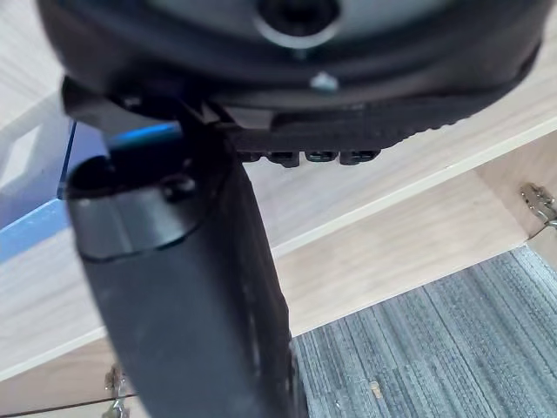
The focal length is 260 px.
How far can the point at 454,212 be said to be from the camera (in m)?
0.566

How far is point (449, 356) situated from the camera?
1.714 ft

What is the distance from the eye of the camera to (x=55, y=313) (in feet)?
0.964

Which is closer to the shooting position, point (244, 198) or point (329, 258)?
point (244, 198)

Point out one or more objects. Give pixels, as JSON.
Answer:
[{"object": "blue folder", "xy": [34, 196]}]

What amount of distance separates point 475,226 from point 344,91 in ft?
2.028

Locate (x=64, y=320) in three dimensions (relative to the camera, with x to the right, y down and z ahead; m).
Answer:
(-0.239, 0.115, 0.283)

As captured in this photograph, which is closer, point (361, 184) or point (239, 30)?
point (239, 30)

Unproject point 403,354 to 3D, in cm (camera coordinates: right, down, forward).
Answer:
(25.0, 29.5, 55.3)

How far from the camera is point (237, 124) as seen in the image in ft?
0.207

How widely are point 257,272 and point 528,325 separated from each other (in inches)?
26.43

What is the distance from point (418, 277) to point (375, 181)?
0.432m

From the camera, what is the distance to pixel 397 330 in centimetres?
57.5

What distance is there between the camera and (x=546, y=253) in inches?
16.77

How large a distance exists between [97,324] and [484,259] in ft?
2.115

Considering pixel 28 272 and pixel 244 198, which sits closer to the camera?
pixel 244 198

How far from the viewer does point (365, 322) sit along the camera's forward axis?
0.605m

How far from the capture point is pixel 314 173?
0.241 metres
